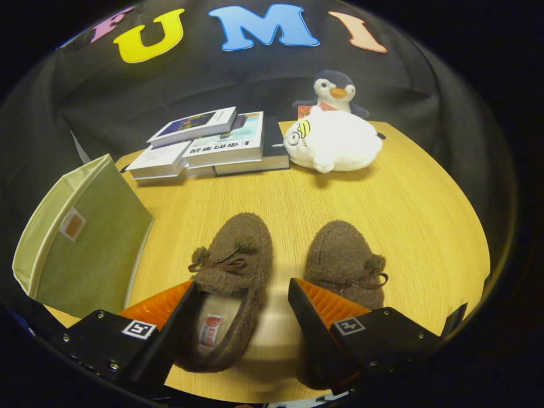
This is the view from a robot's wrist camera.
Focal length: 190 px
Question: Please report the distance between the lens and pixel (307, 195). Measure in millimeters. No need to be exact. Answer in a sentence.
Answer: From the lens, pixel (307, 195) is about 313 millimeters away.

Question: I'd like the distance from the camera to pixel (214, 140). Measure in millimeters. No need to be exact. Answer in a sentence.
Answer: Measured from the camera, pixel (214, 140) is 370 millimeters away.

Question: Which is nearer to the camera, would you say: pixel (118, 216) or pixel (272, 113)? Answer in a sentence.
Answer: Comparing pixel (118, 216) and pixel (272, 113), the smaller distance from the camera belongs to pixel (118, 216).

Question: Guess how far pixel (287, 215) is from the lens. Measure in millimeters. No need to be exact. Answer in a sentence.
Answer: Pixel (287, 215) appears at a camera distance of 287 millimeters.

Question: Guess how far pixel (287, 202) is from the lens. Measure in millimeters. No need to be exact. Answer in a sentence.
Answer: From where the picture was taken, pixel (287, 202) is about 308 millimeters away.

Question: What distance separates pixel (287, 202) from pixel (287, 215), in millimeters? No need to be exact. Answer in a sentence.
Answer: The straight-line distance between pixel (287, 202) and pixel (287, 215) is 32 millimeters.

